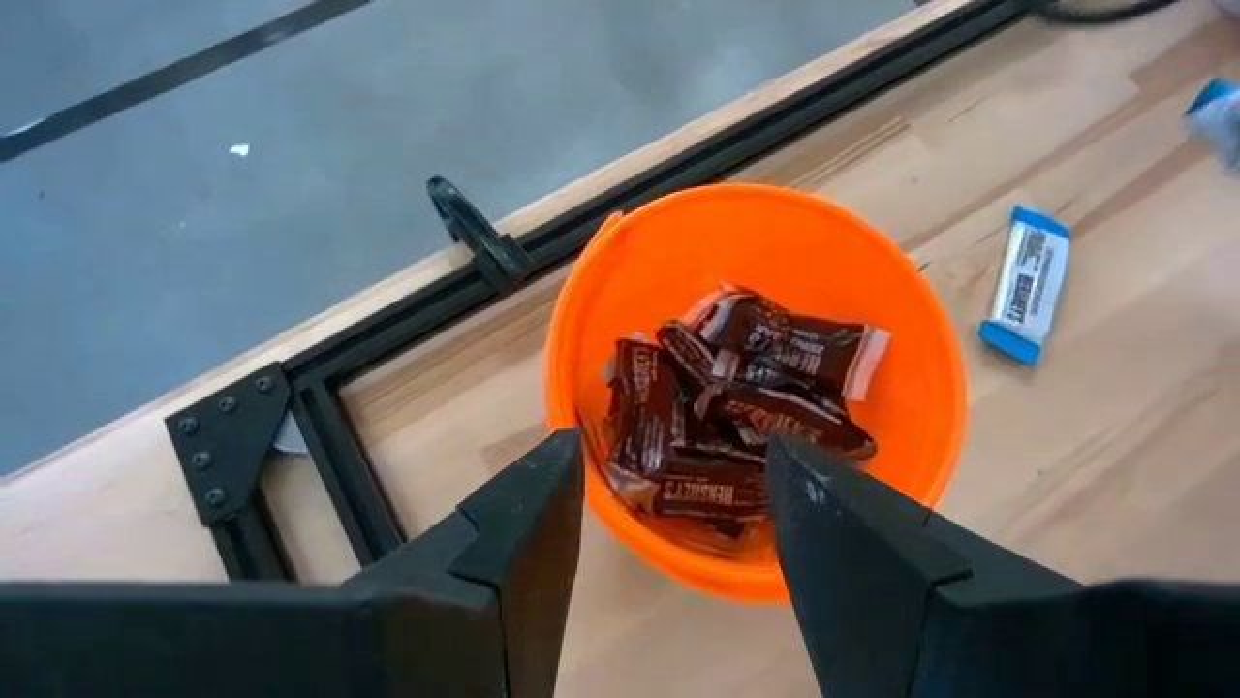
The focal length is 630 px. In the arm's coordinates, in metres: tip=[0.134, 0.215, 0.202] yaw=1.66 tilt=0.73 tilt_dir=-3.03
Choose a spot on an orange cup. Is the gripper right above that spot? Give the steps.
Orange cup: pixel (930, 388)
Going straight down, the gripper lands at: (663, 532)
Error right in the image ≈ 0.101 m
Error up in the image ≈ 0.051 m
Image right, in the arm's axes = (cos(yaw), sin(yaw)) = (cos(1.66), sin(1.66)) = (-0.089, 0.996)
Image up, in the arm's axes = (-sin(yaw), cos(yaw)) = (-0.996, -0.089)
Move = error right * image right + error up * image up = 0.101 * (-0.089, 0.996) + 0.051 * (-0.996, -0.089) = (-0.060, 0.096) m
New position = tip + move = (0.134, 0.215) + (-0.060, 0.096) = (0.074, 0.311) m
Distance to move = sqrt((-0.060)^2 + 0.096^2) = 0.113 m
Lined up (within 0.02 m)? 0.113 >= 0.02, so no
